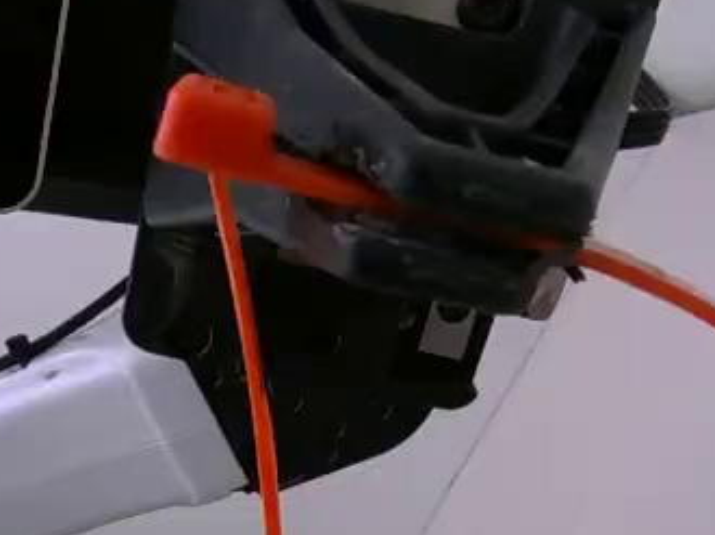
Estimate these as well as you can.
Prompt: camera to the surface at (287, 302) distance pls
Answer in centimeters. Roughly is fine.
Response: That's 15 cm.

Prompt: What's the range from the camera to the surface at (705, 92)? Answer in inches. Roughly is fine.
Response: Maybe 34 in.

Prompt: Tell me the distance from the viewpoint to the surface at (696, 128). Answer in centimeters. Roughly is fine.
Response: About 84 cm.

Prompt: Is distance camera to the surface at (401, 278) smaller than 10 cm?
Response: Yes

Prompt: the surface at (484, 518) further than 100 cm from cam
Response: No

